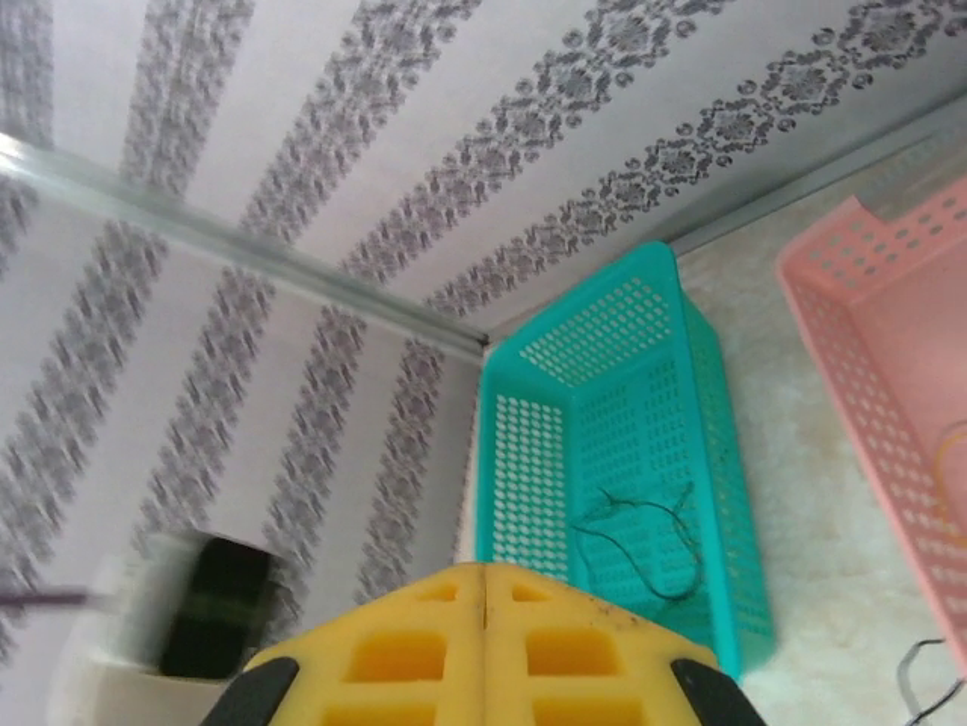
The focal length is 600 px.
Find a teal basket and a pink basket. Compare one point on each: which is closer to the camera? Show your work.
Teal basket: pixel (606, 409), depth: about 62.3 cm
Pink basket: pixel (874, 288), depth: about 42.5 cm
Depths: 42.5 < 62.3
Answer: pink basket
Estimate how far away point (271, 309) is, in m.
0.781
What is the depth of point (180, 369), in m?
0.701
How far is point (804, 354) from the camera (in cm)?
46.4
